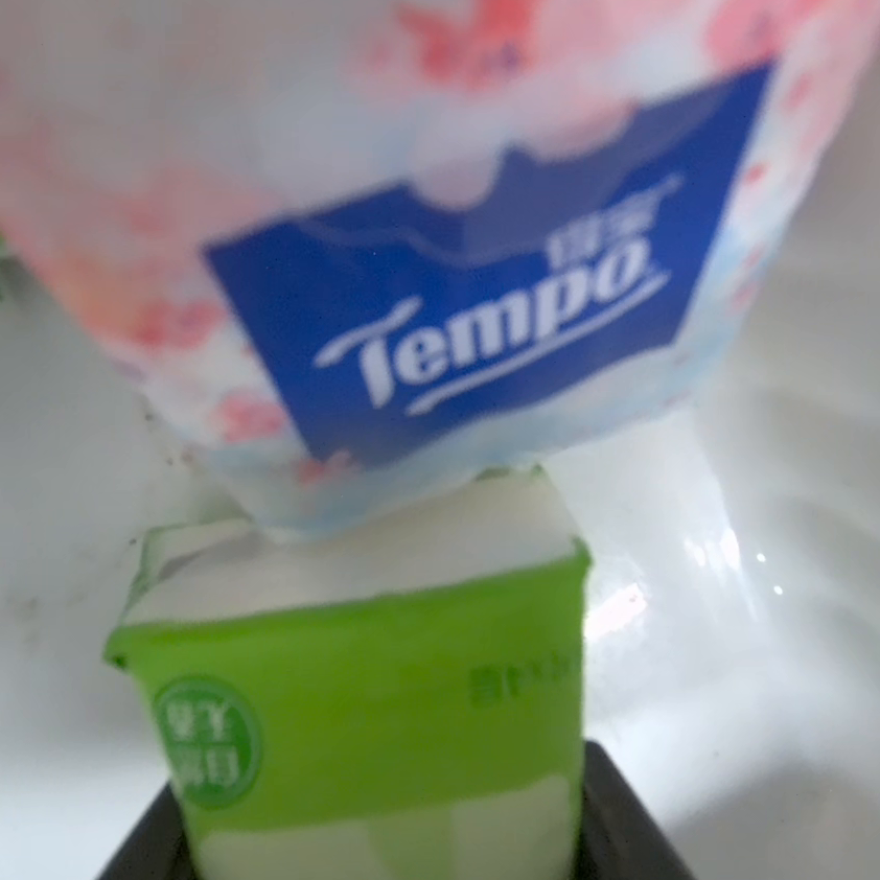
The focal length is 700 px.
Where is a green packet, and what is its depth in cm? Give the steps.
Pixel: (353, 673)
Edges: (162, 743), (581, 743)
Size in the image = 581 - 162 = 419 px
Physical size ≈ 4.1 cm
Depth = focal length * physical size / size in the image = 700 * 4.1 / 419 = 6.8 cm
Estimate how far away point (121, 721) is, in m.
0.105
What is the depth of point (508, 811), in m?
0.070
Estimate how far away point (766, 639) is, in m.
0.102
